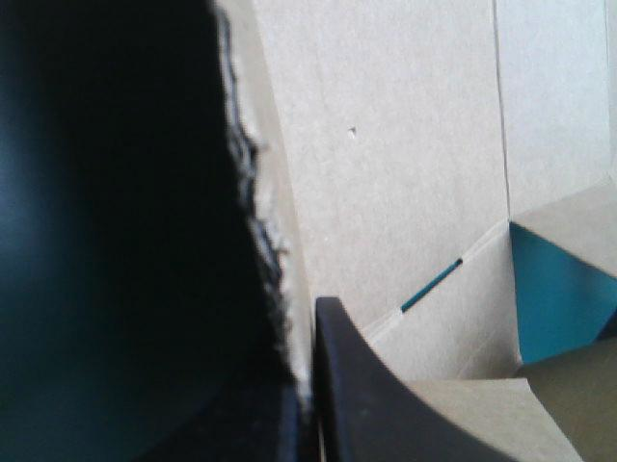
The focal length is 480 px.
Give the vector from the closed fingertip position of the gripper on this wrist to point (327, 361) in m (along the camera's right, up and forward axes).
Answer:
(0.002, 0.004, -0.033)

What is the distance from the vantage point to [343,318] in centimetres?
10.3

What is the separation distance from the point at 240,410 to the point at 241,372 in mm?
12

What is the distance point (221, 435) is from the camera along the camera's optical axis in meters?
0.064

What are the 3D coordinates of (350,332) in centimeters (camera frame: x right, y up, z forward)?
(0.9, -2.5, 9.7)

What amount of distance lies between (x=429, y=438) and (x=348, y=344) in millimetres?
31

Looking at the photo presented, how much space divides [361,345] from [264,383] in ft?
0.070

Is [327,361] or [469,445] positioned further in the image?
[327,361]

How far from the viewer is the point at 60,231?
12.6cm

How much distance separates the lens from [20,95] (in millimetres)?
118

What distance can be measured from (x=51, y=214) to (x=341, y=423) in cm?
9.5

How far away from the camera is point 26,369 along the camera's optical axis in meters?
0.124

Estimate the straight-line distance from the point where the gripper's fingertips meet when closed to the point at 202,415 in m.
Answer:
0.052

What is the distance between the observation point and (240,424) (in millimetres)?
67

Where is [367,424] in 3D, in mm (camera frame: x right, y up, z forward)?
(9, -30, 66)

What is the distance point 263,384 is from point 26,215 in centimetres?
8.1

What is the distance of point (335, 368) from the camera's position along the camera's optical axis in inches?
3.27

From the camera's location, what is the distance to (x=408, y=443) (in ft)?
0.200

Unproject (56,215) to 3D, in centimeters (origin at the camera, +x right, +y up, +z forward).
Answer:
(-6.5, -0.2, 12.5)

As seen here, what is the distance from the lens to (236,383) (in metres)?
0.080
